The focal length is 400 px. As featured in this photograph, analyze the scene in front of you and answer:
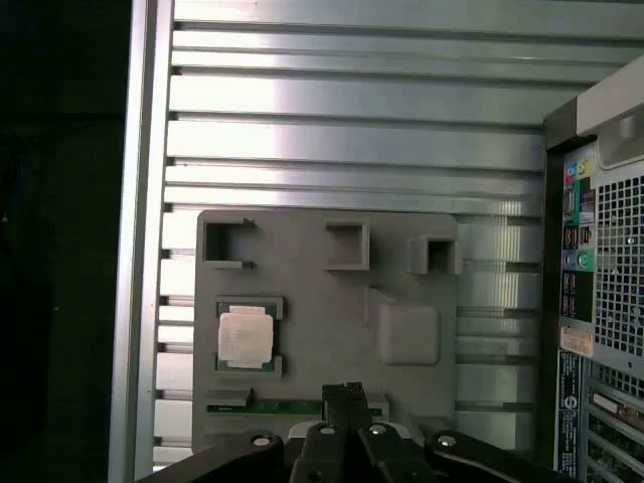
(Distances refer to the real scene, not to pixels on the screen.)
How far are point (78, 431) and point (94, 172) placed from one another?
764 mm

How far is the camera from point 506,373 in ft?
1.106

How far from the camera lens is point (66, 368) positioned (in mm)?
1164

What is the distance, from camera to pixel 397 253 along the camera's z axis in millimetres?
334

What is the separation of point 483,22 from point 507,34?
23 mm

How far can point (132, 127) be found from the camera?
1.128 ft

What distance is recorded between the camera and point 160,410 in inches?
13.31

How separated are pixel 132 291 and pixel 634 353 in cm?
36.8

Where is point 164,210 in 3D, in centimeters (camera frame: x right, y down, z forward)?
(-13.4, -3.0, 34.4)

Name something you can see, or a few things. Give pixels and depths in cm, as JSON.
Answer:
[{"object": "cpu", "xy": [246, 335], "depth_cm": 31.7}, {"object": "tray", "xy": [322, 303], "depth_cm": 33.3}]

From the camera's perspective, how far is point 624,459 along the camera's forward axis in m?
0.272

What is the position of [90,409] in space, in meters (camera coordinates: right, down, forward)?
(-0.675, 0.480, 1.160)

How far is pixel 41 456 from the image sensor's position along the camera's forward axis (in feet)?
3.806

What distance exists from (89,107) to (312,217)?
1144 mm

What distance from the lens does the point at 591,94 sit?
27.1cm
